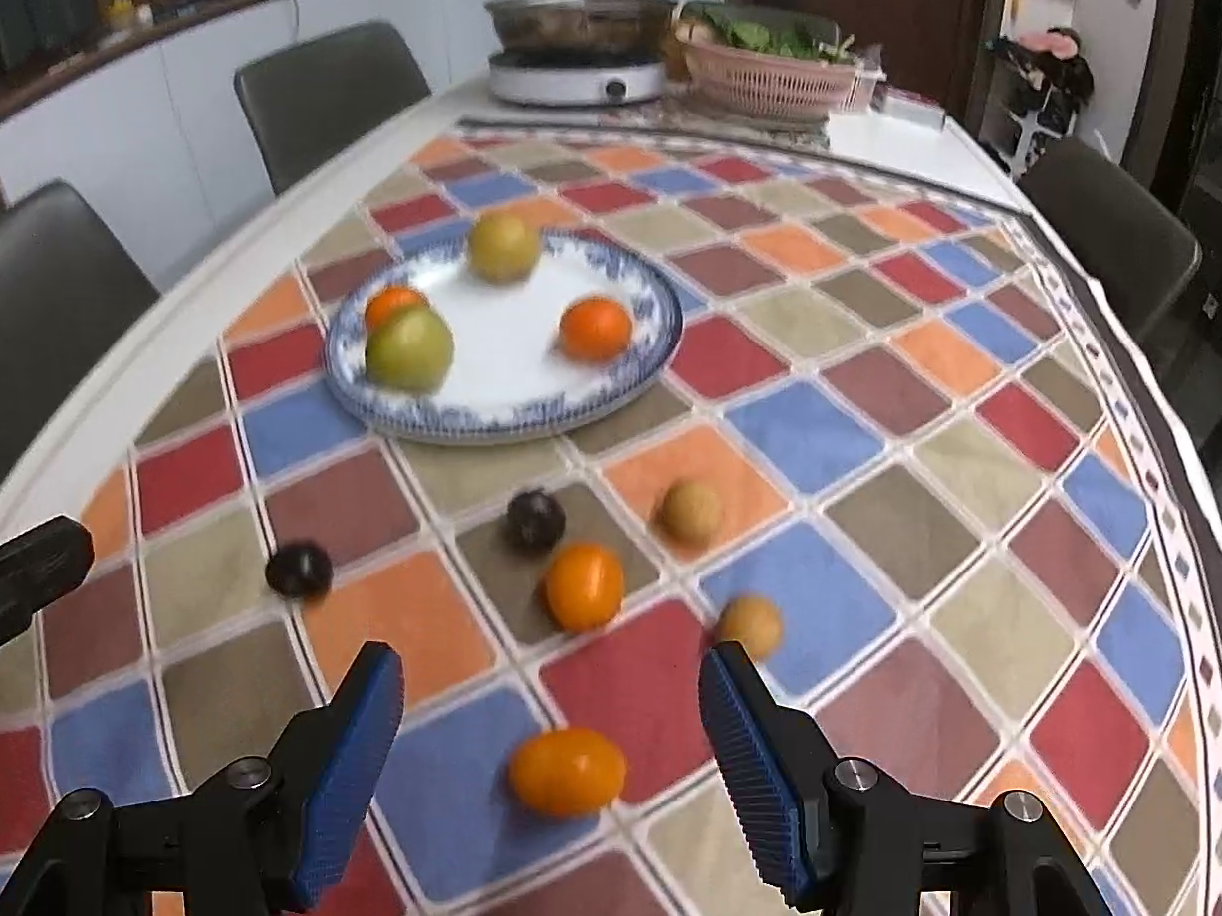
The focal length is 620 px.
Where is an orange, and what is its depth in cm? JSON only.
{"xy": [583, 582], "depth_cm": 22.2}
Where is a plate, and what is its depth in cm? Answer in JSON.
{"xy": [511, 384], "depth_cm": 32.7}
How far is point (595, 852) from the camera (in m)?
0.182
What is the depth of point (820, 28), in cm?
92.7
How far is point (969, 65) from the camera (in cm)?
138.6
